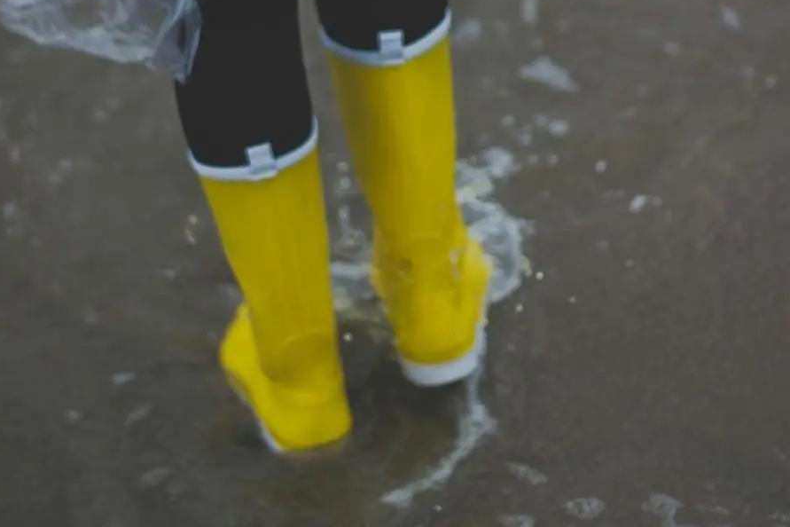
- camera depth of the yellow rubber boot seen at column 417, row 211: 1.75 m
